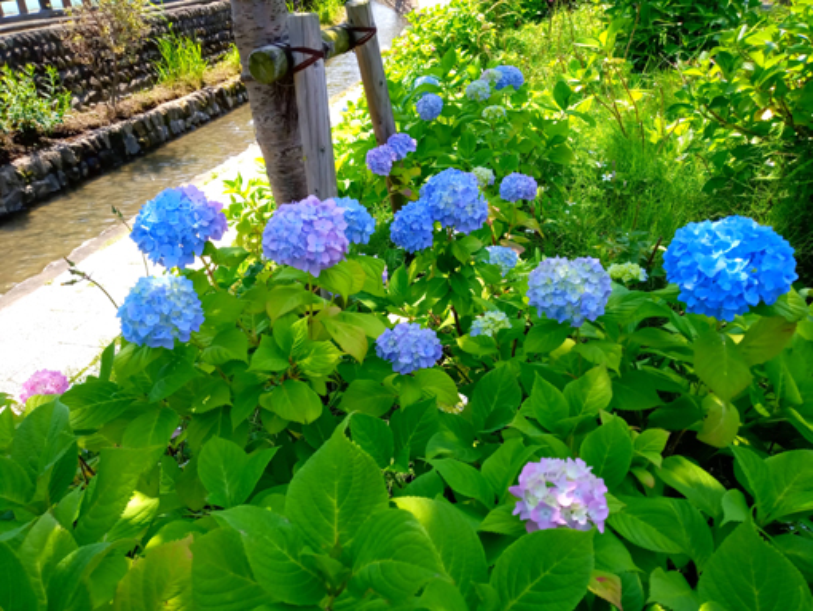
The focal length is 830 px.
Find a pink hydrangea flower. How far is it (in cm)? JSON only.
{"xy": [560, 495], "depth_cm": 98.1}
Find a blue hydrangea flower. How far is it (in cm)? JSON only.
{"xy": [729, 267], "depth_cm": 121.5}
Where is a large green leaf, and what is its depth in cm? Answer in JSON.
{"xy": [335, 495], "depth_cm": 83.8}
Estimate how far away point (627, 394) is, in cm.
138.9
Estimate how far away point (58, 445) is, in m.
1.052
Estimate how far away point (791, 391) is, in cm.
132.5
